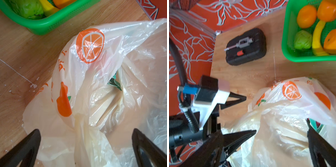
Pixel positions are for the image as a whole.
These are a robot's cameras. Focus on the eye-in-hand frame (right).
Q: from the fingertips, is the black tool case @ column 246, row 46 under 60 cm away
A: Yes.
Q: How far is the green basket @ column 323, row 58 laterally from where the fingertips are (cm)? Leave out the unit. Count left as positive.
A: -17.0
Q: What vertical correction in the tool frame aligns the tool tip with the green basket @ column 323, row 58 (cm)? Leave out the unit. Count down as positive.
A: -2.1
